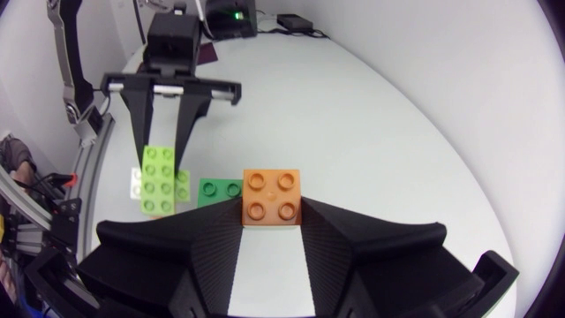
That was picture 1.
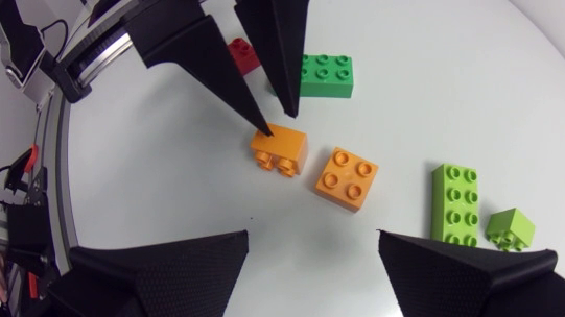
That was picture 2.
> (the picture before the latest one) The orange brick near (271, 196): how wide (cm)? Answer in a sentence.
The orange brick near (271, 196) is approximately 3.2 centimeters in width.
